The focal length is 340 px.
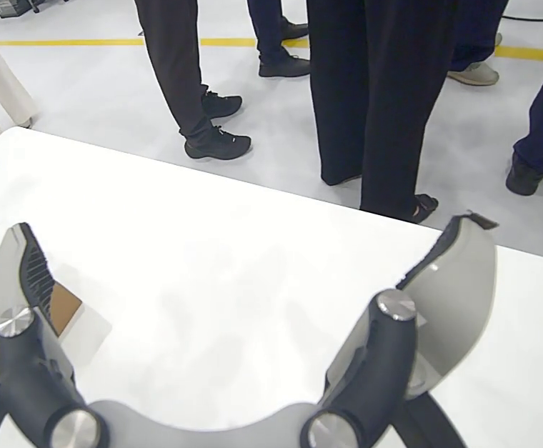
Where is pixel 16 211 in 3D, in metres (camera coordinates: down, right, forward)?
(-0.020, -0.424, 0.509)

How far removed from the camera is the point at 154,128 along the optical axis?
1506 millimetres

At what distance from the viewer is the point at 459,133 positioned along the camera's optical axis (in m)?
1.332

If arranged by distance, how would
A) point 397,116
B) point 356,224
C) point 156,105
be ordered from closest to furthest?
1. point 356,224
2. point 397,116
3. point 156,105

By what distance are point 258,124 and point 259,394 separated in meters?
1.299

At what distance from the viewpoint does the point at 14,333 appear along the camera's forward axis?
0.239 feet

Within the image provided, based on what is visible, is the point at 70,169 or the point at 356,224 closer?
the point at 356,224

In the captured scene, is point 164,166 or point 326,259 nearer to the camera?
point 326,259

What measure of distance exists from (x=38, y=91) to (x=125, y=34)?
72.3cm

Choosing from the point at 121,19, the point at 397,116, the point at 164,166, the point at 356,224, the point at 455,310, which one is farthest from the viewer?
the point at 121,19

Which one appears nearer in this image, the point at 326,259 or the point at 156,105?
the point at 326,259

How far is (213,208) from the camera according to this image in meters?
0.460

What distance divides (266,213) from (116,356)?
0.790 feet

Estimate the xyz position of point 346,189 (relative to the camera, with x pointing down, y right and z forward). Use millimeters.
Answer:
(-124, 251, 1204)

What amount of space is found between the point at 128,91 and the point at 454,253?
197.7 cm

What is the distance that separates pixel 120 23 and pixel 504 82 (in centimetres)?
241.7

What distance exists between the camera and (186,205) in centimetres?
47.0

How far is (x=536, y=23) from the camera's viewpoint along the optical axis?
167.5cm

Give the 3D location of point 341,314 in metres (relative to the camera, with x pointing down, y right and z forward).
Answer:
(0.088, 0.067, 0.357)

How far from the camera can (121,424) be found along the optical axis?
0.063 m

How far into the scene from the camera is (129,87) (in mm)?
1753

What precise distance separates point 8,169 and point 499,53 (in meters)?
1.973

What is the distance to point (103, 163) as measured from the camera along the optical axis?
547 millimetres
